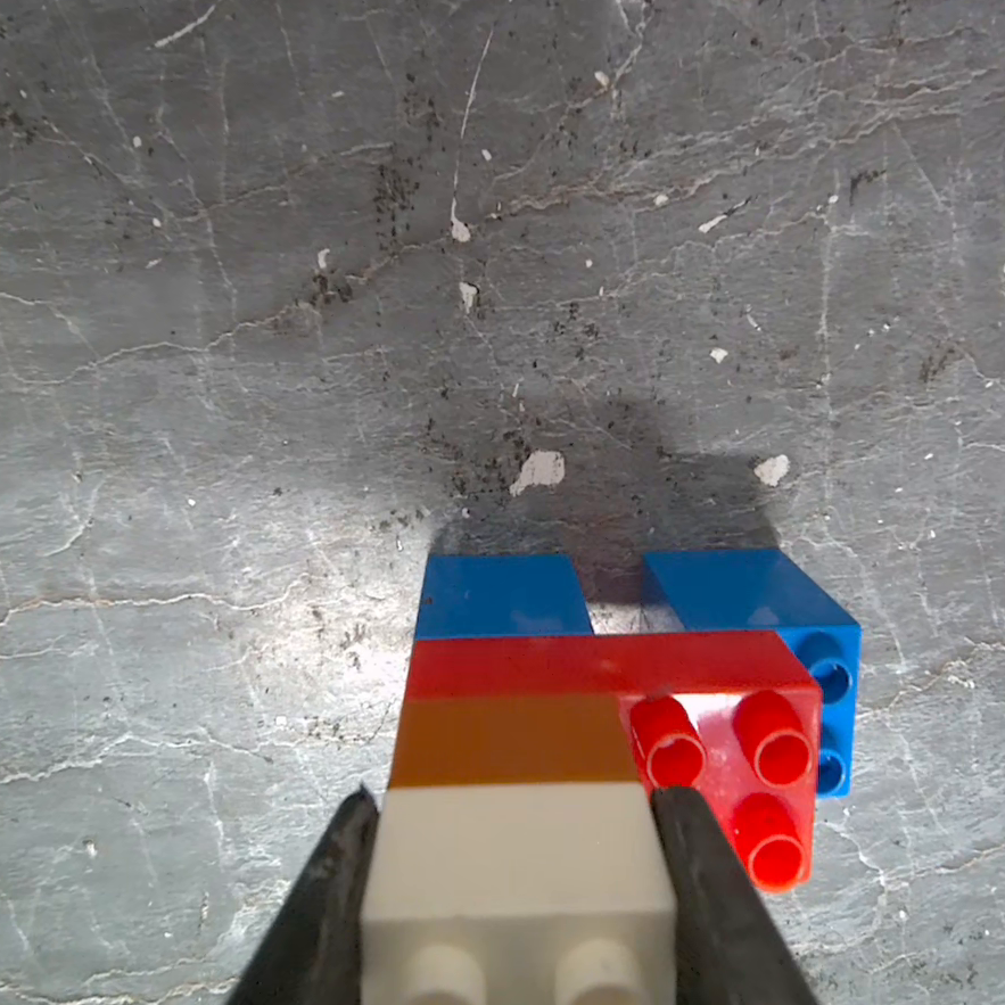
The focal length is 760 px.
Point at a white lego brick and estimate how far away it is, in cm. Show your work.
Location: (516, 912)
Opposite edges: (363, 957), (673, 957)
Size in the image = 673 - 363 = 310 px
Physical size: about 2.7 cm
Depth = focal length * physical size / size in the image = 760 * 2.7 / 310 = 6.6 cm
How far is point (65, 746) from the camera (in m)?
0.160
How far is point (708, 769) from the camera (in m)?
0.105
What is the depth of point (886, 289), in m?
0.148
